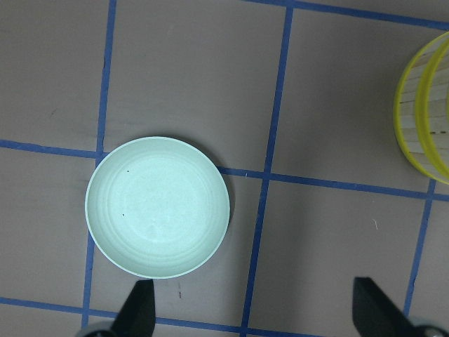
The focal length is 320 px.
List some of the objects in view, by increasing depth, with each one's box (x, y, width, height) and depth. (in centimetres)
yellow basket: [394, 32, 55, 152], 40.1 cm
light green plate: [85, 137, 144, 142], 47.5 cm

